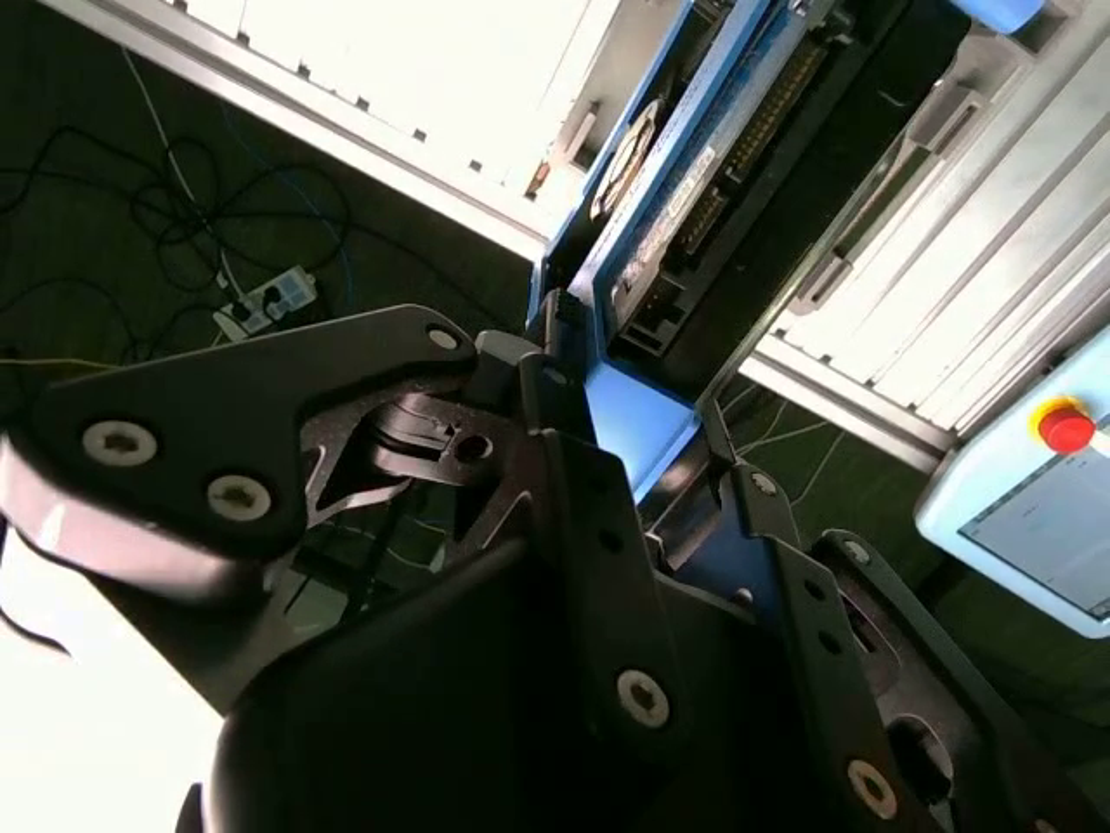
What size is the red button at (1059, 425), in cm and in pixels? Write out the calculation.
True span ~ 3.3 cm
Edge pixels: (1044, 415), (1088, 445)
Apparent span = sqrt((1088 - 1044)**2 + (445 - 415)**2) = 53 px
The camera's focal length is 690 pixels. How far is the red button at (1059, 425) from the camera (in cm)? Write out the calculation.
Depth = focal length * true span / apparent span = 690 * 3.3 / 53 = 43.0 cm
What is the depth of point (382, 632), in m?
0.068
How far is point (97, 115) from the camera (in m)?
1.250
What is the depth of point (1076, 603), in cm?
54.9
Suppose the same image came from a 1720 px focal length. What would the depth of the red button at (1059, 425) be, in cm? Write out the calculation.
Depth = focal length * true span / apparent span = 1720 * 3.3 / 53 = 107.1 cm
